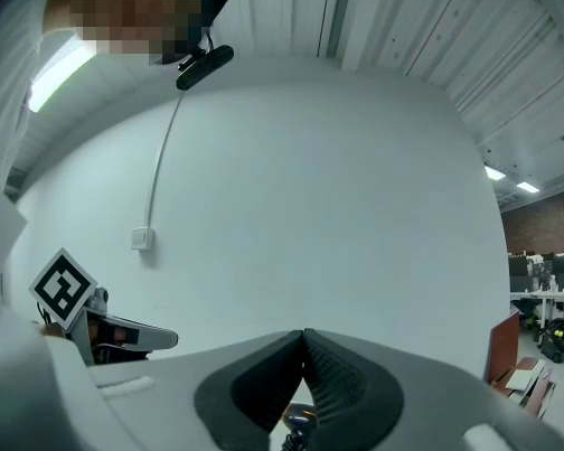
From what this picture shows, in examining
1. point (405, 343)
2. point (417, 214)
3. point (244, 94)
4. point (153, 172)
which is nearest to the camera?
point (405, 343)

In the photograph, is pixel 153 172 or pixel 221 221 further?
pixel 153 172

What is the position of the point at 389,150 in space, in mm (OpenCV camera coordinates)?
(501, -373, 685)

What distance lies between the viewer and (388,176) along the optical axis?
64.7 cm

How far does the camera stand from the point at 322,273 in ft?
1.819

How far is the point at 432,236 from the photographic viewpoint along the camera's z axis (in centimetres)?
56.6

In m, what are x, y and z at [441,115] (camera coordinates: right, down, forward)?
(1.065, -0.814, 0.778)

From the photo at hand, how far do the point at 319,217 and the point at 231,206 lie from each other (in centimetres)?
33.3

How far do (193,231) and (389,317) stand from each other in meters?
0.817

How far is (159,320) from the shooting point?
0.539m

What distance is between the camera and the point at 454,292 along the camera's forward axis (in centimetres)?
49.2

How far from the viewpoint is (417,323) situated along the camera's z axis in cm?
47.5

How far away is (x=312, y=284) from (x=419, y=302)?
453mm

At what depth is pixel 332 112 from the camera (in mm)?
753

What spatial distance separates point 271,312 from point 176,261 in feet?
1.340

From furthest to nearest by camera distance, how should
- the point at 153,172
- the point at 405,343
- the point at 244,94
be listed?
1. the point at 244,94
2. the point at 153,172
3. the point at 405,343

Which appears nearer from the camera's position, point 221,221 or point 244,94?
point 221,221

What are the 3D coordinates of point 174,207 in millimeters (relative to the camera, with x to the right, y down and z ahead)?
(-446, -81, 655)

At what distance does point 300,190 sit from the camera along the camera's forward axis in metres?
0.641

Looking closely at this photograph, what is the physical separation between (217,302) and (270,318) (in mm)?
194

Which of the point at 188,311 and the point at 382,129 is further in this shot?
the point at 382,129

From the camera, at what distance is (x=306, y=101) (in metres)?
0.780

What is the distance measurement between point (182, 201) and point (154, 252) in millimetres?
233
